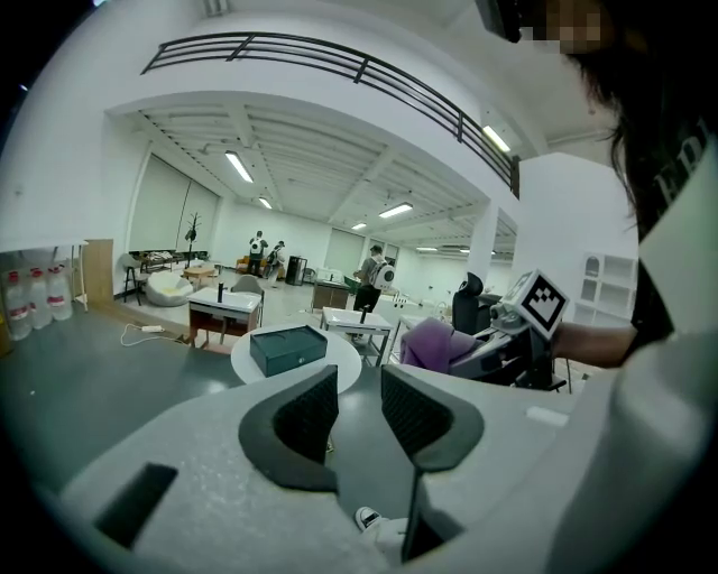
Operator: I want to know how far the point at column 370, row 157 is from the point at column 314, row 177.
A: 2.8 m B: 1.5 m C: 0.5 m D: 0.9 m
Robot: B
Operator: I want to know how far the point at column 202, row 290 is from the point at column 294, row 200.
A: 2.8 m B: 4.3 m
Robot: B
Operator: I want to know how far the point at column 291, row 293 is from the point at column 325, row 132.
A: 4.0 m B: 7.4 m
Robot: A
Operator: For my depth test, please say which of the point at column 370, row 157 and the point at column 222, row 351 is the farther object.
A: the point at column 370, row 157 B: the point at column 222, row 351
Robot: A
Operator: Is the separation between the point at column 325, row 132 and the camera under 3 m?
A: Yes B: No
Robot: A
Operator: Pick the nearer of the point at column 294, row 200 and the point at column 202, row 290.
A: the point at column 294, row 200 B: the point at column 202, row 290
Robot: B
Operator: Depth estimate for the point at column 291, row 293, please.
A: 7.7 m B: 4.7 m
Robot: B
